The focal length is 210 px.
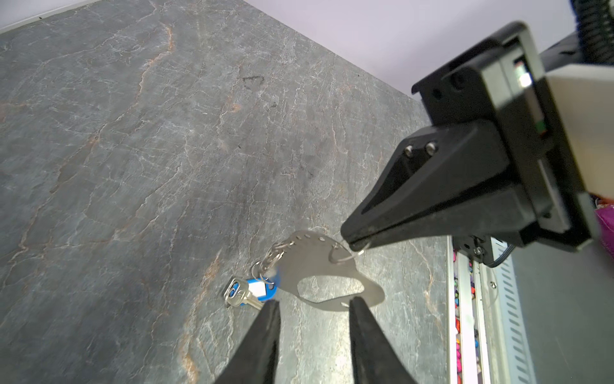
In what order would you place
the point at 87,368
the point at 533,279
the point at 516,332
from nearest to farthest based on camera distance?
the point at 87,368
the point at 516,332
the point at 533,279

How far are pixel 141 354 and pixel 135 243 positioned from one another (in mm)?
96

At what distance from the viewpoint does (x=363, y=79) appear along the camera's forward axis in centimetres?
51.6

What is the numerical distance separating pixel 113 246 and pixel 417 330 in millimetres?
353

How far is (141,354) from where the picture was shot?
0.615 ft

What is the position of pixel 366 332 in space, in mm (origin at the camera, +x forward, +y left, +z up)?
(73, -19, -45)

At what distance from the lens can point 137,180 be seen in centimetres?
25.4

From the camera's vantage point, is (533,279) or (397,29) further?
(397,29)

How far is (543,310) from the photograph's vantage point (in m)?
0.345

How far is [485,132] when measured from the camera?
8.8 centimetres

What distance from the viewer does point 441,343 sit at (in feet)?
0.887

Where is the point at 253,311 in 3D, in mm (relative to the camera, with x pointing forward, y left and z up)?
(227, 60, -120)

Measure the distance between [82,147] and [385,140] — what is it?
1.497 ft

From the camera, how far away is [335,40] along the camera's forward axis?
0.540 metres

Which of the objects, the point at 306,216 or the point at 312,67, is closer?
the point at 306,216

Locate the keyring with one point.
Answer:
[258,289]

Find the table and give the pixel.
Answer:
[133, 167]

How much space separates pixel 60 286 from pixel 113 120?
190 mm

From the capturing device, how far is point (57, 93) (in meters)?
0.275
